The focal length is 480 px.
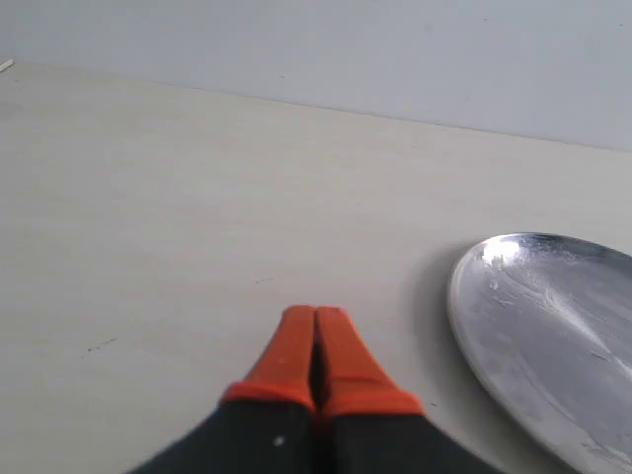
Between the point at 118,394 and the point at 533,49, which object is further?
the point at 533,49

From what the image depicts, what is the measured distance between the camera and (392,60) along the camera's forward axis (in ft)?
1.983

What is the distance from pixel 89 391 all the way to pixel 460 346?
0.228m

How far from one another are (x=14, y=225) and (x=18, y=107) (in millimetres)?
216

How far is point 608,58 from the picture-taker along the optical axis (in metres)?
0.601

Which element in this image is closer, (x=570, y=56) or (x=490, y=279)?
(x=490, y=279)

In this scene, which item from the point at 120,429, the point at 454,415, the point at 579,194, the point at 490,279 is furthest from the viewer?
the point at 579,194

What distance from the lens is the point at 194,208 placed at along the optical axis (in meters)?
0.424

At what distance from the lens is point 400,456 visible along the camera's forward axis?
0.063 metres

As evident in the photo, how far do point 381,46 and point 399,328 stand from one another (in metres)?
0.379

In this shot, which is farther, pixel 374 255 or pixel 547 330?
pixel 374 255

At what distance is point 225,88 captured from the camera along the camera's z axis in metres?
0.632

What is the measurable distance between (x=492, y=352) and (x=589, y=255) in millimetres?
168

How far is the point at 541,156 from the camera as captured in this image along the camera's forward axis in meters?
0.626

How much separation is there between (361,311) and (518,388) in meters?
0.111

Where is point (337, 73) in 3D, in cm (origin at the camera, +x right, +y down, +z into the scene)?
(2.9, -17.9, 61.7)

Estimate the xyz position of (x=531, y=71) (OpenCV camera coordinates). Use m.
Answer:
(0.271, -0.179, 0.613)

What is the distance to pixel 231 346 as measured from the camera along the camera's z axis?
1.019 ft

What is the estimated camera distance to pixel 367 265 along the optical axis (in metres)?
0.397

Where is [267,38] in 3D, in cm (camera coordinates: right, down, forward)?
(-5.7, -21.3, 58.8)

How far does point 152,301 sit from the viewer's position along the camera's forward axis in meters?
0.331

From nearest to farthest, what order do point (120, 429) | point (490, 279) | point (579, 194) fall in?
point (120, 429) → point (490, 279) → point (579, 194)

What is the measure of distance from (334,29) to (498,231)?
30.3cm
